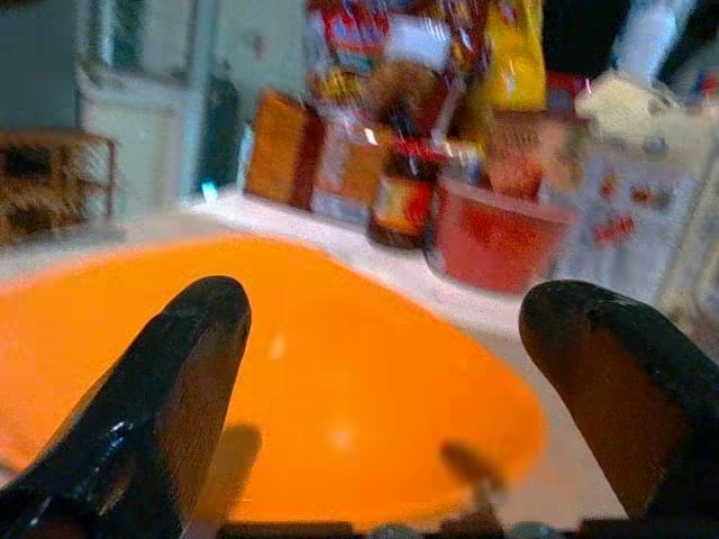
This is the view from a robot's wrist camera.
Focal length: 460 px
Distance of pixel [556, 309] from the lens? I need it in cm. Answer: 9.1
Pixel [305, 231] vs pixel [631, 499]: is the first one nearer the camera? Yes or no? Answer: no
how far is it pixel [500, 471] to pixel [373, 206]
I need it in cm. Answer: 38.3
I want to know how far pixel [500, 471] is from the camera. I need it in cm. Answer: 16.5
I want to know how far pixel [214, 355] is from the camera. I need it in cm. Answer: 8.0
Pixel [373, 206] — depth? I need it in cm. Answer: 51.8
